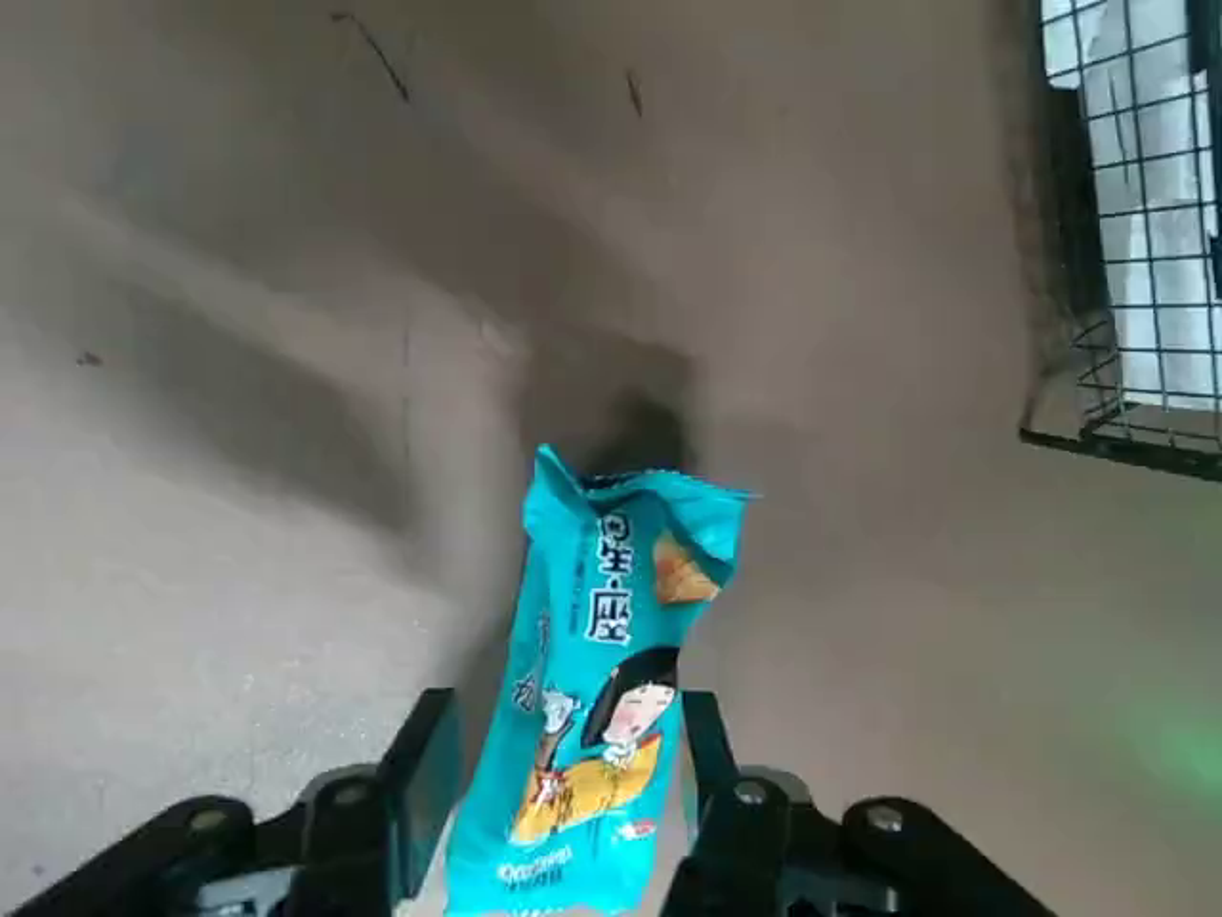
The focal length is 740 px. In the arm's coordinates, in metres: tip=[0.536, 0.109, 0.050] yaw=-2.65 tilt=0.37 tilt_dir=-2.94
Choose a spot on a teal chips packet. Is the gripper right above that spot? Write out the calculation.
Teal chips packet: at (594, 669)
Spot straight below the gripper: (566, 709)
Error right in the image ≈ 0.007 m
Error up in the image ≈ 0.007 m
Image right, in the arm's axes = (cos(yaw), sin(yaw)) = (cos(-2.65), sin(-2.65)) = (-0.882, -0.472)
Image up, in the arm's axes = (-sin(yaw), cos(yaw)) = (0.472, -0.882)
Move = error right × image right + error up × image up = 0.007 × (-0.882, -0.472) + 0.007 × (0.472, -0.882) = (-0.003, -0.009) m
New position = tip + move = (0.536, 0.109) + (-0.003, -0.009) = (0.533, 0.100) m
Length of the move = √((-0.003)² + (-0.009)²) = 0.009 m
Lined up (within 0.02 m)? 0.009 < 0.02, so yes
